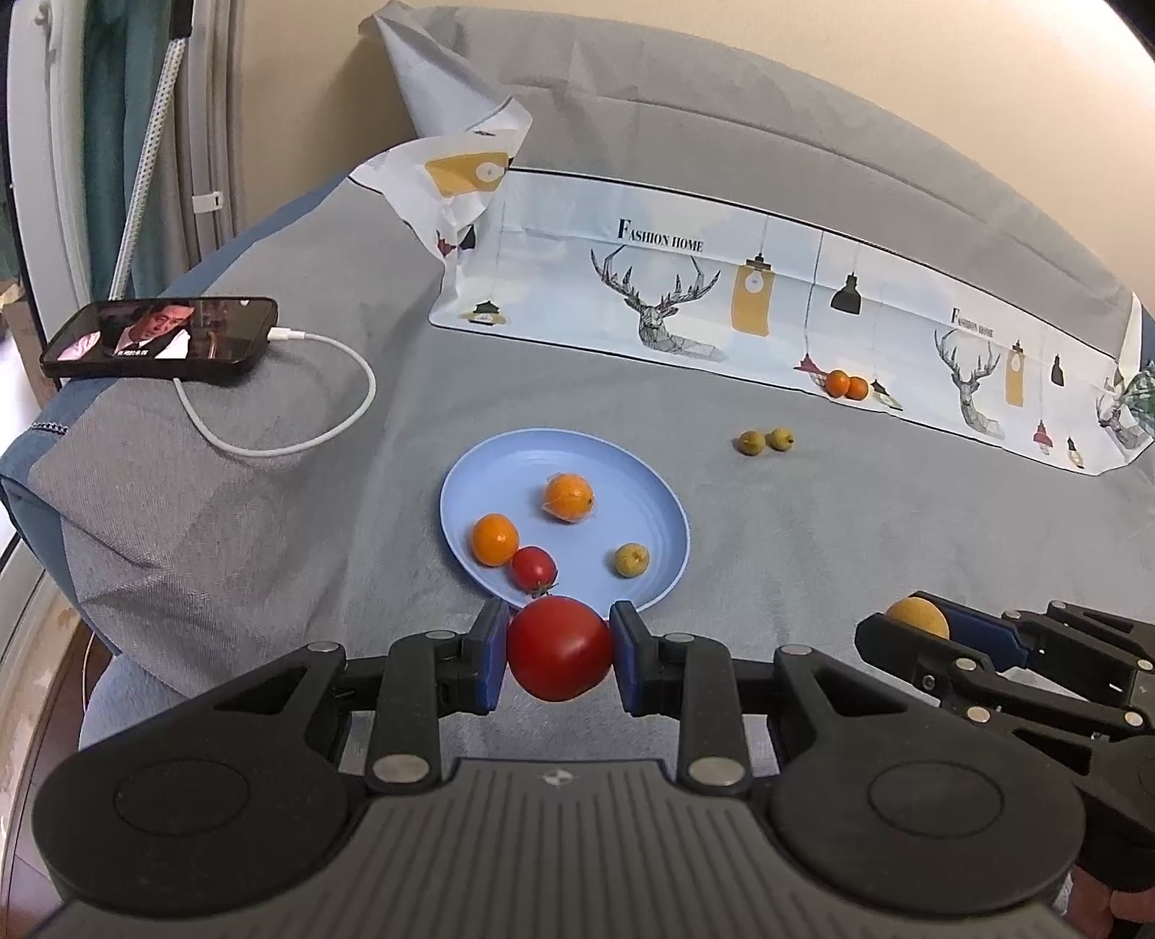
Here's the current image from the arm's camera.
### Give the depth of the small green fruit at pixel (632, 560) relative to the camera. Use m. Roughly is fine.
approx. 0.39 m

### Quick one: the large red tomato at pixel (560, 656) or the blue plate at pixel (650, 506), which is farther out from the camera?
the blue plate

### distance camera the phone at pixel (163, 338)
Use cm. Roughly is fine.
approx. 24 cm

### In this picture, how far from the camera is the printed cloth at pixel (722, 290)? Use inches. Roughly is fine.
approx. 29 in

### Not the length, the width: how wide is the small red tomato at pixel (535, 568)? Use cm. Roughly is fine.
approx. 3 cm

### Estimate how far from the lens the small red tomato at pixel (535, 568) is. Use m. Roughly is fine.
approx. 0.37 m

